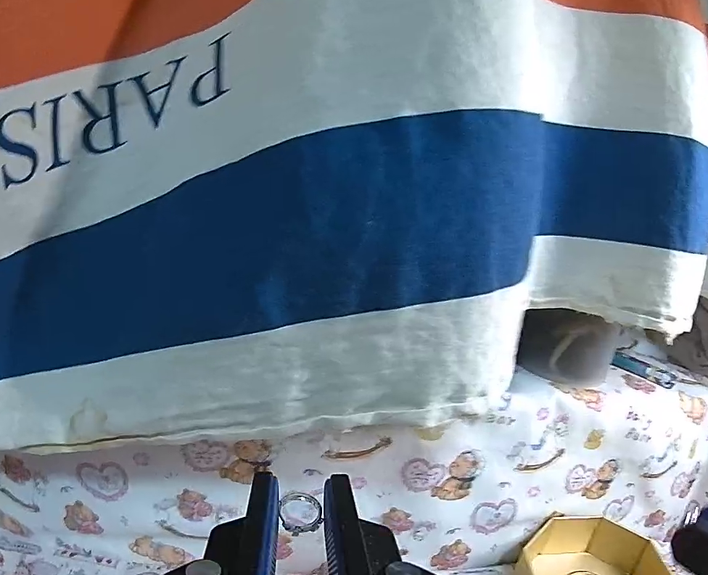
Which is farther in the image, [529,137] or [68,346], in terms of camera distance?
[68,346]

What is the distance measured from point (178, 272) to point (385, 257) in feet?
0.254

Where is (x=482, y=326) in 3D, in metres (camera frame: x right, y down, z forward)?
(0.046, 0.013, 0.155)

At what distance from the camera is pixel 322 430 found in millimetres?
162

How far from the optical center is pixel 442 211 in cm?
14.5

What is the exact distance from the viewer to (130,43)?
168 millimetres

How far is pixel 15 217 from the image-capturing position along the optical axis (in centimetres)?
15.3

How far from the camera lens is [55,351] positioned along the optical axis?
174 mm

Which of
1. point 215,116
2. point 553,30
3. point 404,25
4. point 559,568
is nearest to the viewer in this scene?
point 404,25

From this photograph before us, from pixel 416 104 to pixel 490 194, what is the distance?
39 mm

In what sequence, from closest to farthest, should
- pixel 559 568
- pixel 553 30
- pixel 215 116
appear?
pixel 215 116, pixel 553 30, pixel 559 568

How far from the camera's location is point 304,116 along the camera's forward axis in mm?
148

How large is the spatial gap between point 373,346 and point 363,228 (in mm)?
41

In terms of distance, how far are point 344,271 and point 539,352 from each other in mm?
202

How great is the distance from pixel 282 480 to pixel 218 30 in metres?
0.243

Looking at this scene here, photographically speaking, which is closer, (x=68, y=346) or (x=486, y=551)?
(x=68, y=346)

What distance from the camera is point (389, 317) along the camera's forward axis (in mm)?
151

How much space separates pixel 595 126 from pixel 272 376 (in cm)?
22.2

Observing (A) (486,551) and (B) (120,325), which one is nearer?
(B) (120,325)

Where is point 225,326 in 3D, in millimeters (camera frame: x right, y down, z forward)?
(-46, 13, 154)

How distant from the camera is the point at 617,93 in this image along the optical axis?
0.208 m

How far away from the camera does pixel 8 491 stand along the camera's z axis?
217 mm

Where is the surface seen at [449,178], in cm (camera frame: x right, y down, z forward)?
(3.2, -3.7, 14.4)
